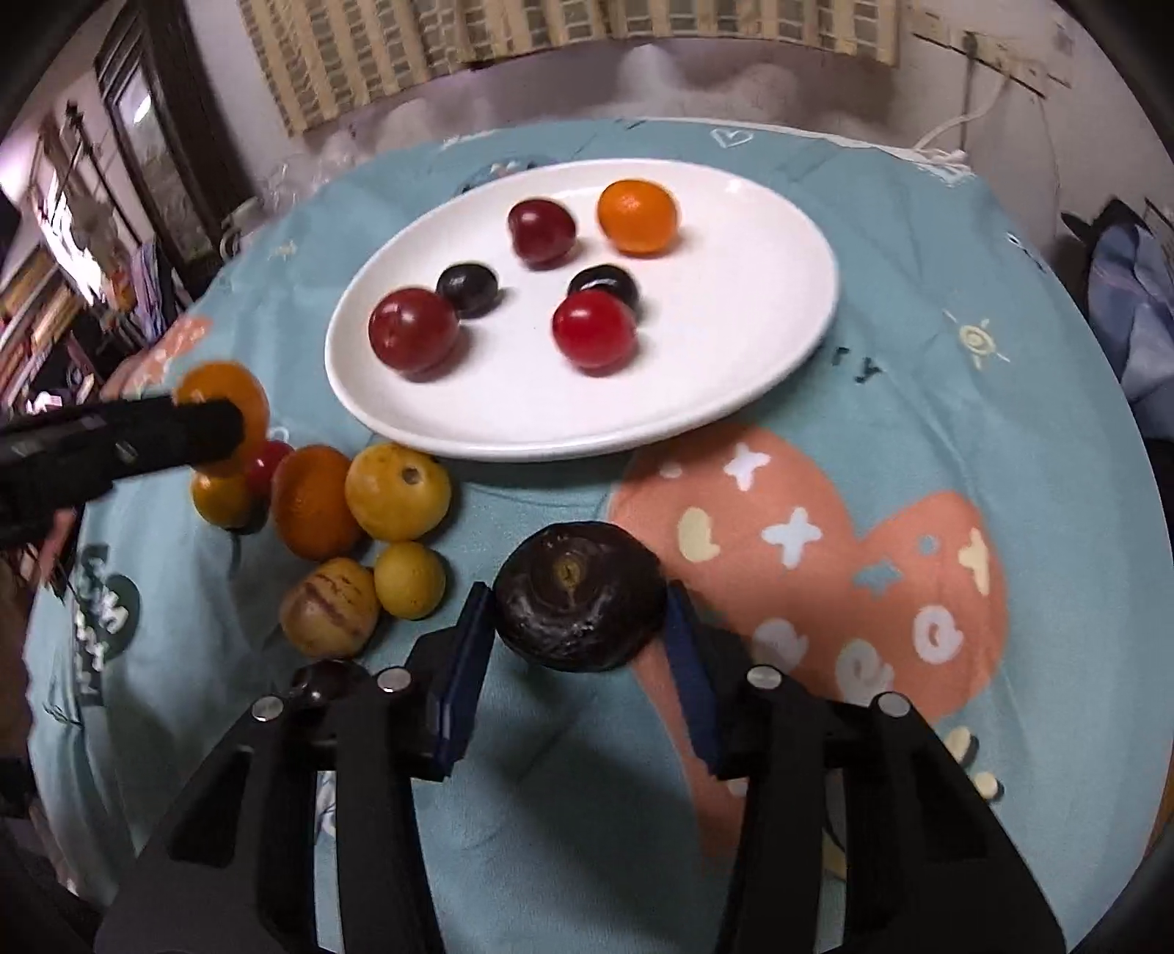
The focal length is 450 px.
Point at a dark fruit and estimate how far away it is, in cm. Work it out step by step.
Location: (580, 606)
Edges: (495, 600), (666, 593)
Size in the image = √((666 - 495)² + (600 - 593)²) = 171 px
Physical size ≈ 4.5 cm
Depth = focal length × physical size / size in the image = 450 × 4.5 / 171 = 11.8 cm
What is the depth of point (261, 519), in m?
0.184
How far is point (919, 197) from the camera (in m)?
0.232
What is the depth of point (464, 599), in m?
0.147
